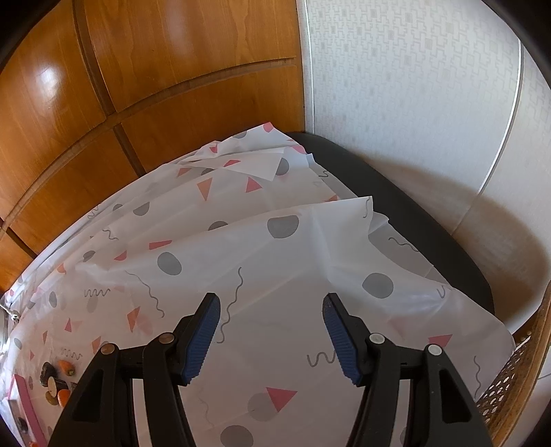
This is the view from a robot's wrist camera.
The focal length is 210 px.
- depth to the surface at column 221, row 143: 12.7 inches
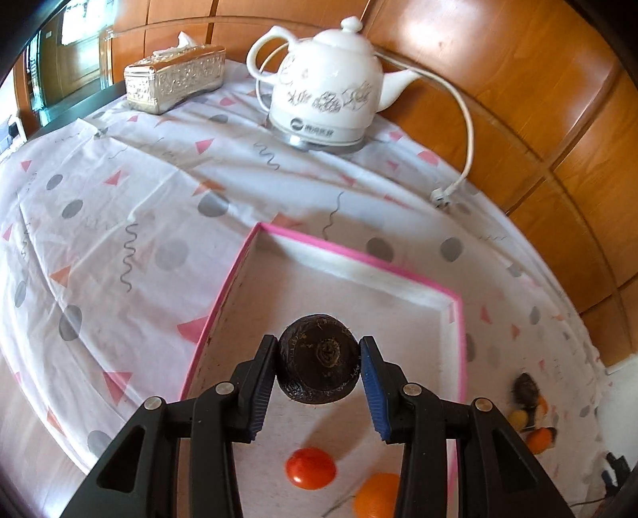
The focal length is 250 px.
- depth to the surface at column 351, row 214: 9.6 inches
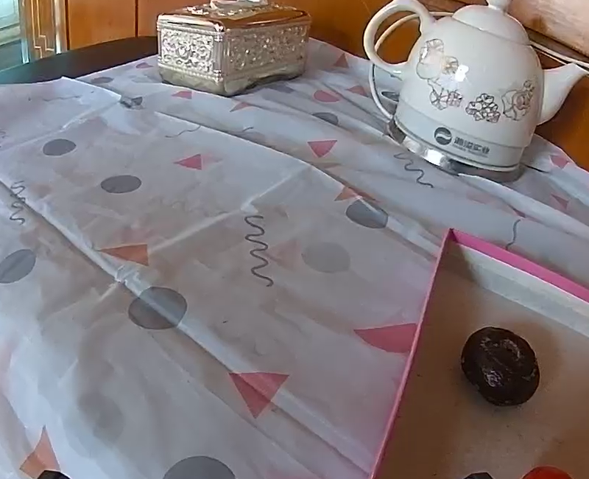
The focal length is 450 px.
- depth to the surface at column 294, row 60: 22.1 inches
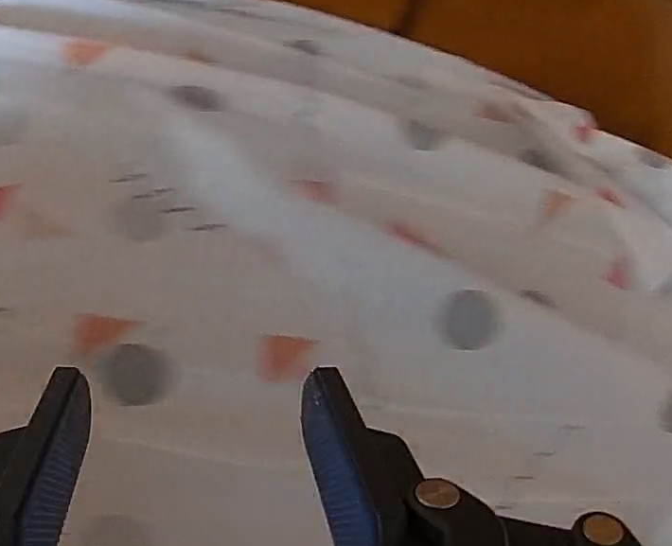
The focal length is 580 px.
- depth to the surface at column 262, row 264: 11.3 inches
